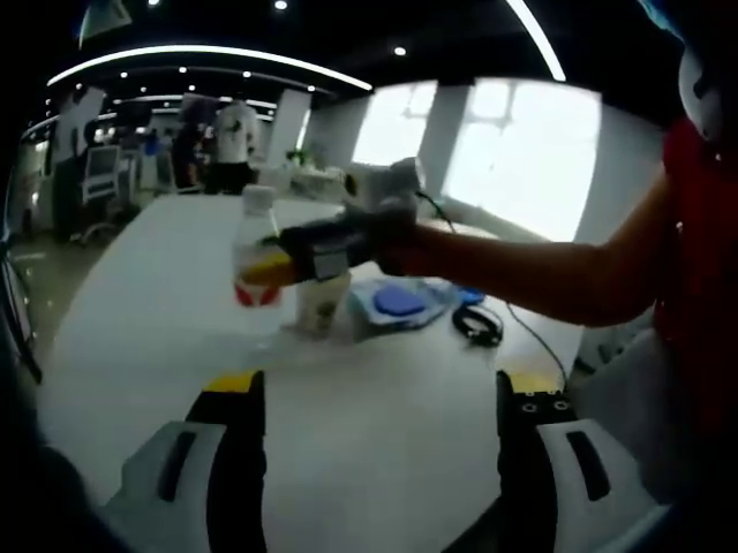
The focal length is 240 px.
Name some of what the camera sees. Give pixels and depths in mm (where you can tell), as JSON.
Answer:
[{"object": "pale cup", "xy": [319, 307], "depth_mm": 288}, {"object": "clear packet", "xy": [399, 307]}, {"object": "black coiled cable", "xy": [480, 326]}]

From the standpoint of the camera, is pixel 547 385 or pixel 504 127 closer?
pixel 547 385

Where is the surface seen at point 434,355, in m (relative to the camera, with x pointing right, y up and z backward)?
(0.079, -0.121, -0.326)

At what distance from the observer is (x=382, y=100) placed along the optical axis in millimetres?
3765

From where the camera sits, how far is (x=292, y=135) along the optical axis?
188.25 inches

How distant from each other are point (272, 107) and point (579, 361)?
713.1cm

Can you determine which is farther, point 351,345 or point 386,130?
point 386,130

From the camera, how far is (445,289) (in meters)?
0.535

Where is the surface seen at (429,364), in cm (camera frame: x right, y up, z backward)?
(6.8, -12.7, -30.6)

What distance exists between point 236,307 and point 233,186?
2.561 meters

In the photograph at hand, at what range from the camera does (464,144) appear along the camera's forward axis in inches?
104.88

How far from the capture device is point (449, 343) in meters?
0.362

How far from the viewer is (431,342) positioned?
35.4cm

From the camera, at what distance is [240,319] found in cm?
27.8

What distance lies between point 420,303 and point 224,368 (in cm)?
33.7

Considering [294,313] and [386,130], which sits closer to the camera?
[294,313]

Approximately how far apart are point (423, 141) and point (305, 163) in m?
1.743

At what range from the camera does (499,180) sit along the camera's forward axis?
2.376 meters
